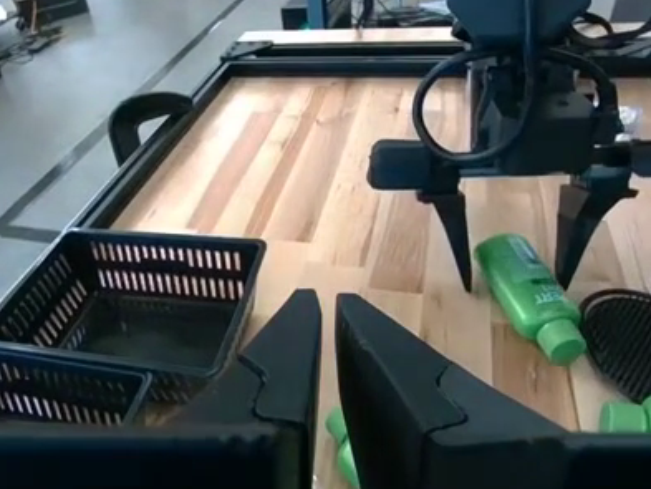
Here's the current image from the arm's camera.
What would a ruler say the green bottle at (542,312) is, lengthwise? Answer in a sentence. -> The true length of the green bottle at (542,312), not its pixel size, is 9.4 centimeters.
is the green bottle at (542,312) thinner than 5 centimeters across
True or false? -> true
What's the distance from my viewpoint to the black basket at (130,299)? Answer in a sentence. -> The z-distance from the camera to the black basket at (130,299) is 40.8 centimeters.
